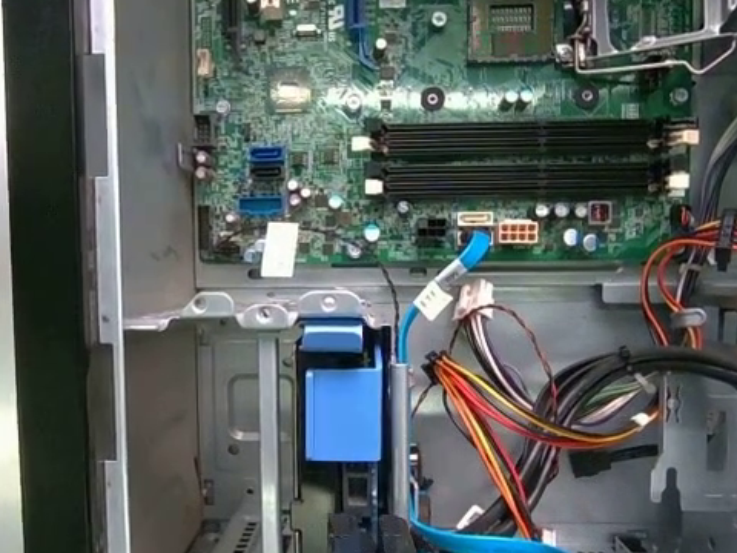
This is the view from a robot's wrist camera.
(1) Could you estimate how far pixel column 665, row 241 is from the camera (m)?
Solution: 0.293
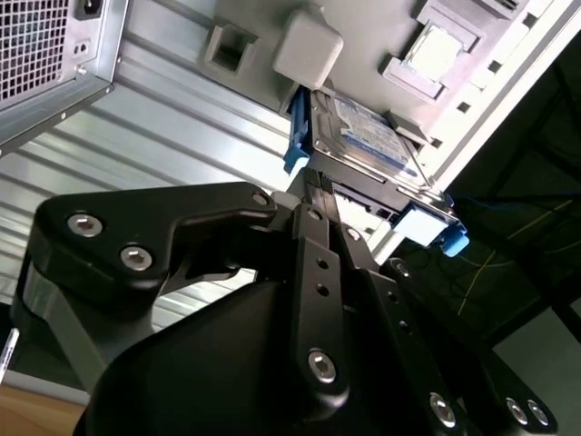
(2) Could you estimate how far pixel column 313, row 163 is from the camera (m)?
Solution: 0.196
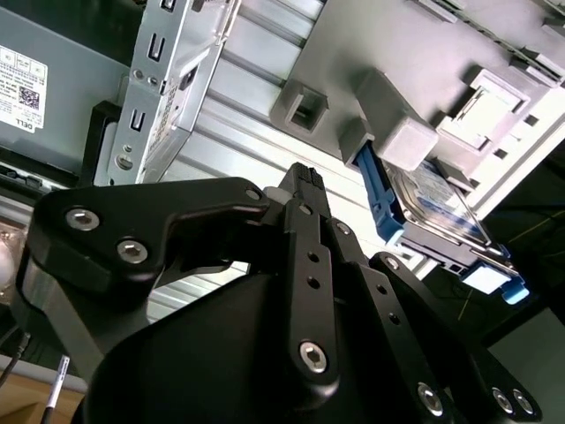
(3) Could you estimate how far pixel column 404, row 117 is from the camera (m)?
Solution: 0.199
